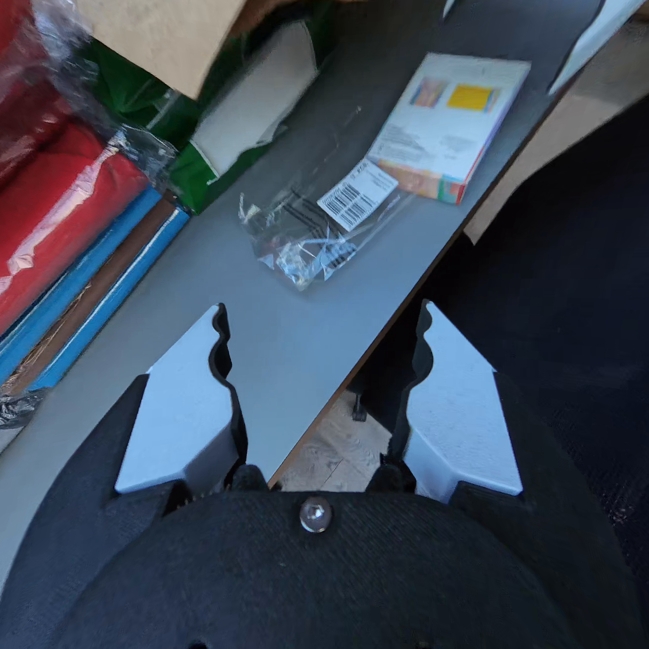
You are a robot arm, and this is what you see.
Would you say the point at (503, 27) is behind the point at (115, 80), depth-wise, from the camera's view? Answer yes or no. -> Yes.
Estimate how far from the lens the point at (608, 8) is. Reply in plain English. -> The point at (608, 8) sits 15.6cm from the camera.
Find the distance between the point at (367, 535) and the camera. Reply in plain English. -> The z-distance from the camera to the point at (367, 535) is 4.7cm.
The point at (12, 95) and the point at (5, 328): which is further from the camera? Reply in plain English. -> Between the point at (12, 95) and the point at (5, 328), the one lying at greater depth is the point at (5, 328).
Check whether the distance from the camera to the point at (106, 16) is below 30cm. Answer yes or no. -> Yes.
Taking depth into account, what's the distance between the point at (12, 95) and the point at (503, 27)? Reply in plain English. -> The straight-line distance between the point at (12, 95) and the point at (503, 27) is 44.5cm.
